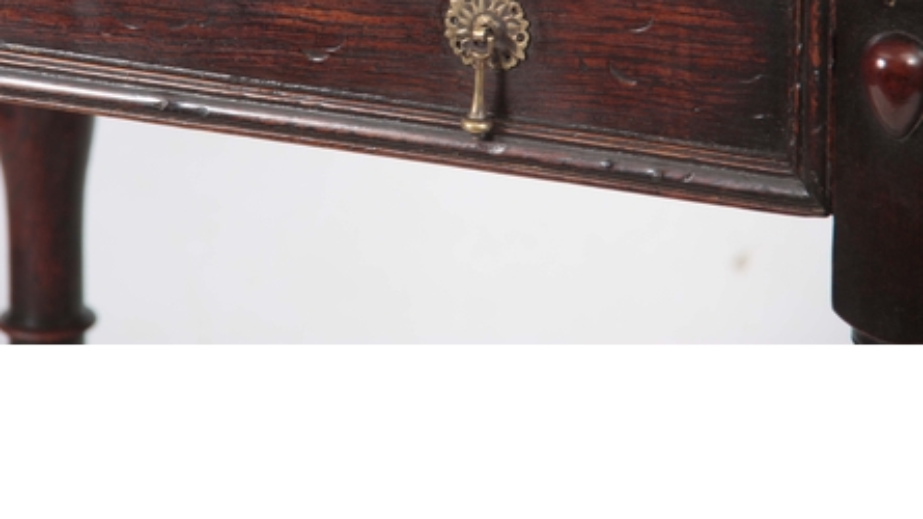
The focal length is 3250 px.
The brass hardware at 486,42 appears at a camera distance of 1.40 m.
